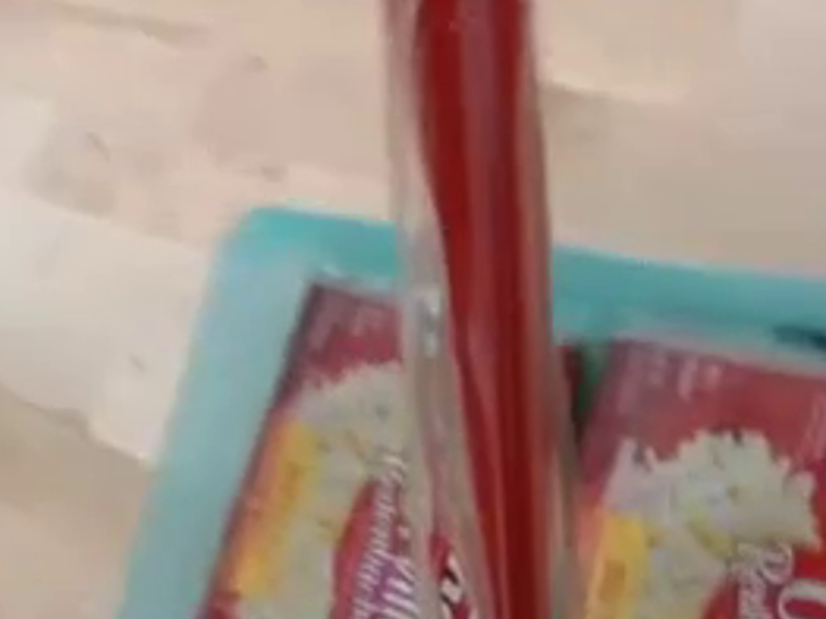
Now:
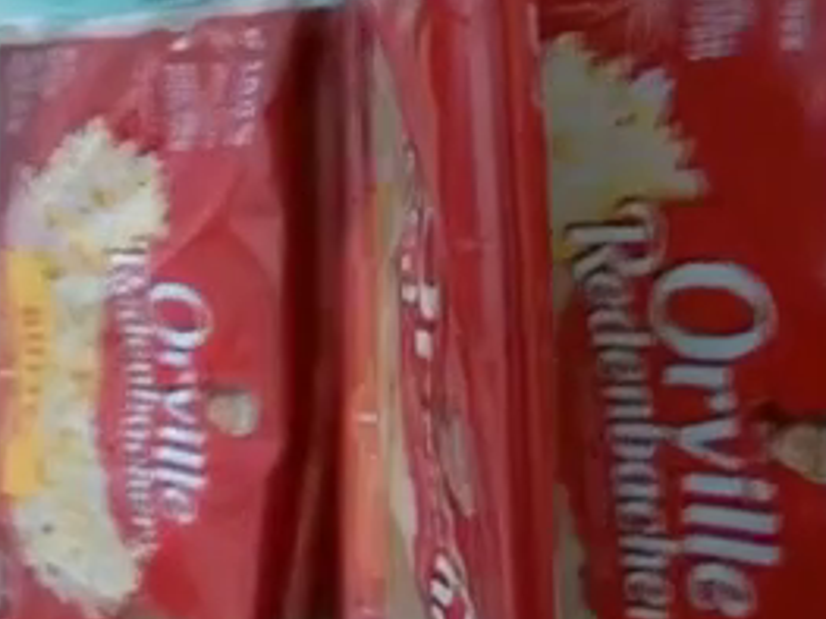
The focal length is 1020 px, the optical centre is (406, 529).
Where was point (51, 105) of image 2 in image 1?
[354, 340]
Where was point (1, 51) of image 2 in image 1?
[314, 288]
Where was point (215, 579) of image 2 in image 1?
out of view
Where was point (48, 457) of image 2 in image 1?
[282, 574]
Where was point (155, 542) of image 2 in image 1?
out of view
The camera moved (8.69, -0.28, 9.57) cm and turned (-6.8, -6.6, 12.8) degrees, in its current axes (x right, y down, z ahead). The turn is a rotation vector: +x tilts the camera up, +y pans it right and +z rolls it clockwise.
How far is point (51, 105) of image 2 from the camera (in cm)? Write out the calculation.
Same point in image 1: (354, 340)
Lens distortion: small
With the camera's turn undone = (354, 340) rotated by (6.8, 6.6, -12.8) degrees = (415, 216)
Disparity in x = 415 − 51 = 364 px
Pixels from centre = 415 − 406 = 9 px
Depth = (focal length × move right − pixels from centre × move ahead) / disparity = (1020 × 8.69 − 9 × 9.57) / 364 = (8863.8 − 86.13) / 364 = 8777.67 / 364 = 24.1 cm
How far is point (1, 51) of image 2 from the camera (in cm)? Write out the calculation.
Same point in image 1: (314, 288)
Lens distortion: small
With the camera's turn undone = (314, 288) rotated by (6.8, 6.6, -12.8) degrees = (364, 173)
Disparity in x = 364 − 1 = 363 px
Pixels from centre = 364 − 406 = -42 px
Depth = (focal length × move right − pixels from centre × move ahead) / disparity = (1020 × 8.69 − (-42) × 9.57) / 363 = (8863.8 − (-401.94)) / 363 = 9265.74 / 363 = 25.5 cm
